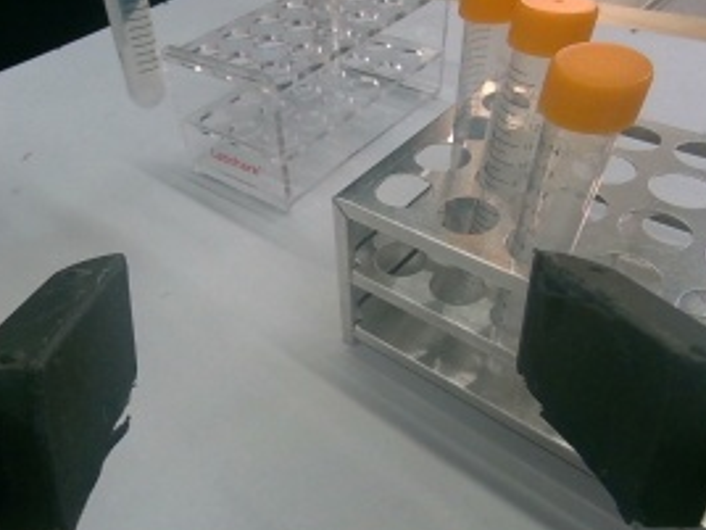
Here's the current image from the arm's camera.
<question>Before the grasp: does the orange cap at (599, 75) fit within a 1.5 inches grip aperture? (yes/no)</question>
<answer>Yes</answer>
